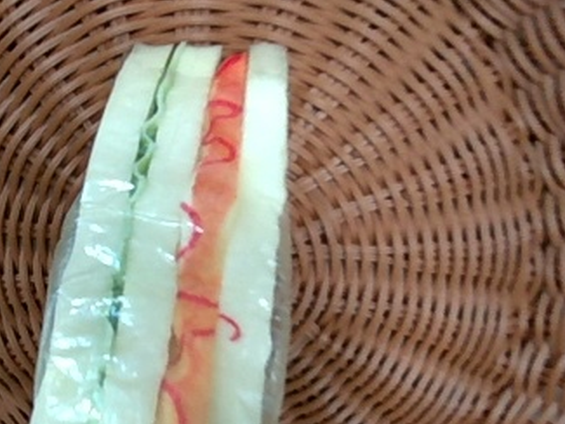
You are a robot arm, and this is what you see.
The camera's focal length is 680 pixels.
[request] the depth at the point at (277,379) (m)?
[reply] 0.157 m.
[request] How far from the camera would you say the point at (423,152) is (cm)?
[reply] 23.0 cm.
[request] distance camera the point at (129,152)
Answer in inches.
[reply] 6.7 in.
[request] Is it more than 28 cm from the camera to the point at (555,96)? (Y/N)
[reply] N.
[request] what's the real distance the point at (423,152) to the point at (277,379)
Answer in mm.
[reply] 104 mm.
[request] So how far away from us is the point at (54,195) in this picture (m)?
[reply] 0.220 m.
